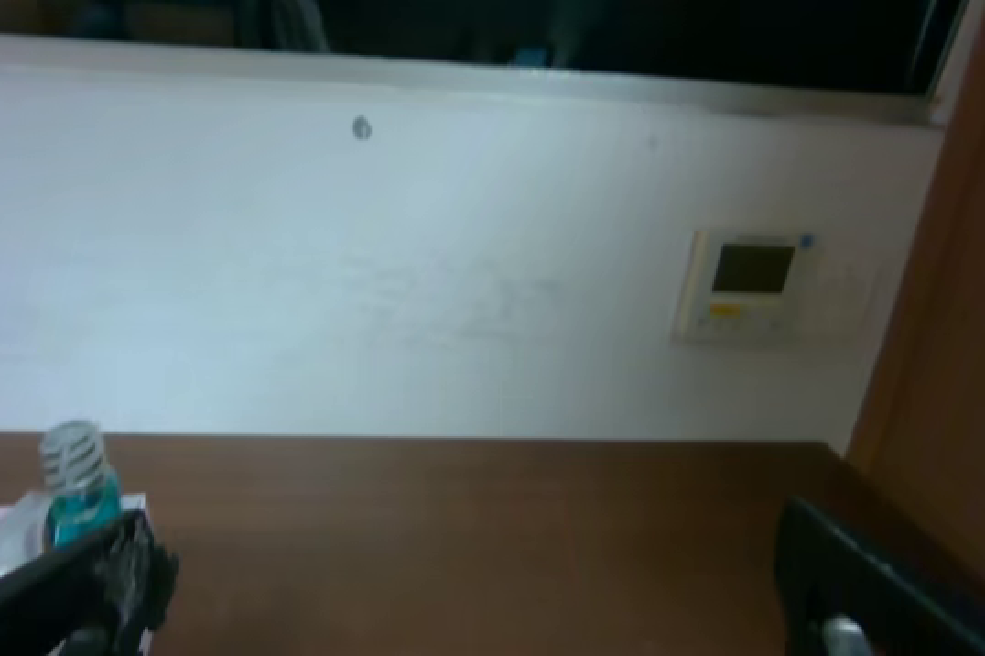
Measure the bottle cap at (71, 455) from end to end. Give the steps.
Real size ≈ 4.0 cm
Opposite edges: (62, 424), (82, 489)
Size in the image = √((82 − 62)² + (489 − 424)²) = 68 px
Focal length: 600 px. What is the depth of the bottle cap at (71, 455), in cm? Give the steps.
Distance = focal length × real size / size in the image = 600 × 4.0 / 68 = 35.3 cm
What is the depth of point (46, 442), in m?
0.34
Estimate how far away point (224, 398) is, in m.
0.65
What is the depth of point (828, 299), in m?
0.64
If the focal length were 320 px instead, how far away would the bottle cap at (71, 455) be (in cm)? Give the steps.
Distance = focal length × real size / size in the image = 320 × 4.0 / 68 = 18.8 cm
